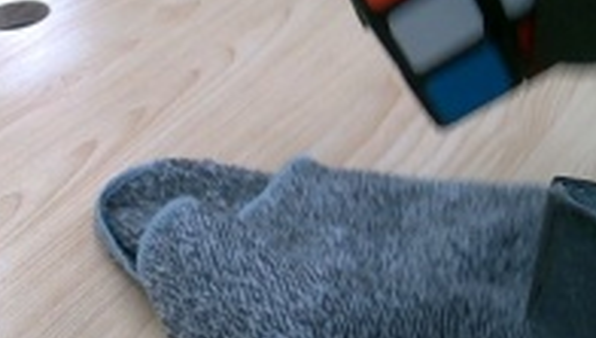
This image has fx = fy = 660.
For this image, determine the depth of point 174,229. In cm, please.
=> It's roughly 20.2 centimetres from the lens.
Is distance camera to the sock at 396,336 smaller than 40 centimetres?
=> yes
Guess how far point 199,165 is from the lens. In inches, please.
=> It's about 10.9 inches away.
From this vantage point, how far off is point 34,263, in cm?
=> Somewhere near 25.5 centimetres.
